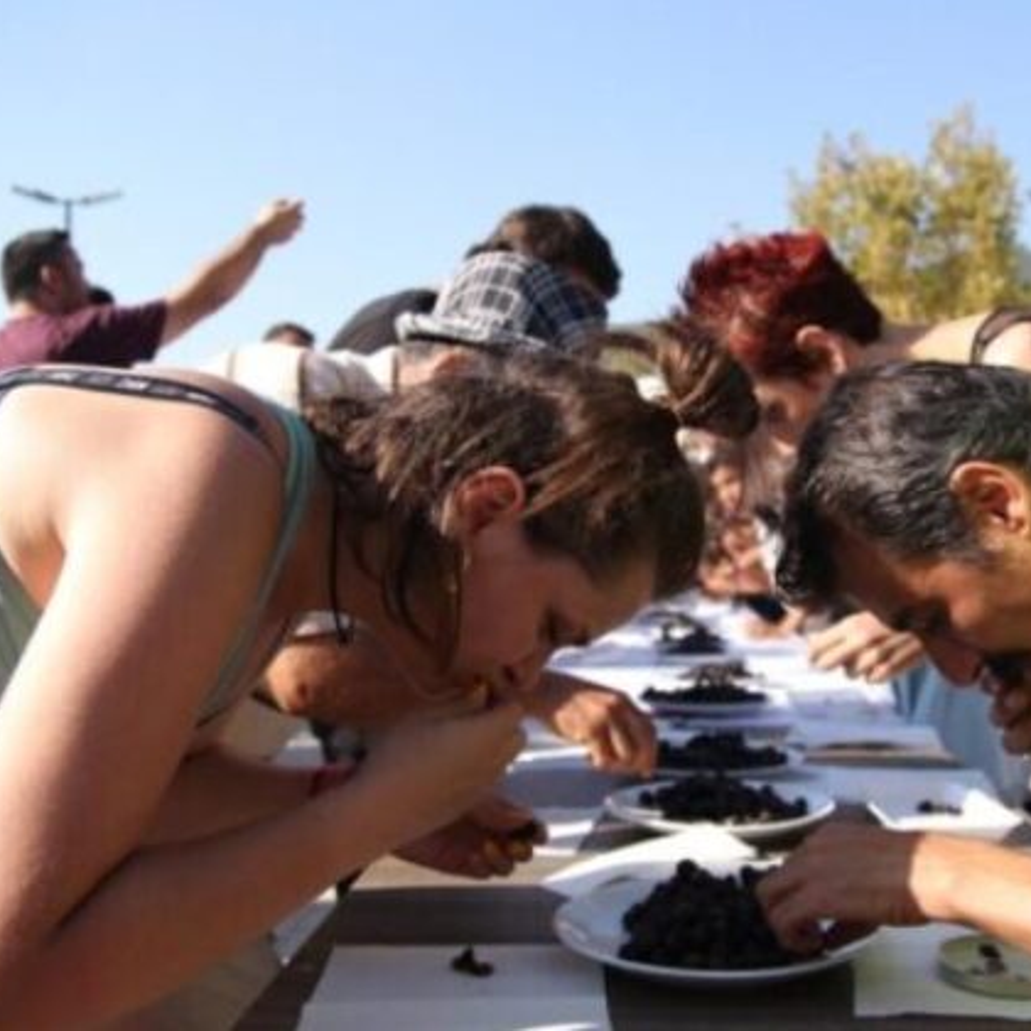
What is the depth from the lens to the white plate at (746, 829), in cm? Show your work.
Edges: (603, 806), (837, 806)
Actual size parallel to the image plane ≈ 38.8 cm
Size in the image = 837 - 603 = 234 px
Focal length ≈ 1440 px
Depth = focal length * actual size / size in the image = 1440 * 38.8 / 234 = 238.8 cm
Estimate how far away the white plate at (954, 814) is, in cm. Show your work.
Edges: (866, 803), (1023, 817)
Actual size parallel to the image plane ≈ 27.3 cm
Size in the image = sqrt((1023 - 866)^2 + (817 - 803)^2) = 158 px
Depth = focal length * actual size / size in the image = 1440 * 27.3 / 158 = 248.8 cm
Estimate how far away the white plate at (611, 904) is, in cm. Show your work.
Edges: (554, 931), (873, 933)
Actual size parallel to the image plane ≈ 38.8 cm
Size in the image = sqrt((873 - 554)^2 + (933 - 931)^2) = 319 px
Depth = focal length * actual size / size in the image = 1440 * 38.8 / 319 = 175.1 cm
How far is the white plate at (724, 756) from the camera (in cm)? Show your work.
Edges: (657, 759), (791, 759)
Actual size parallel to the image plane ≈ 26.3 cm
Size in the image = 791 - 657 = 134 px
Depth = focal length * actual size / size in the image = 1440 * 26.3 / 134 = 282.6 cm
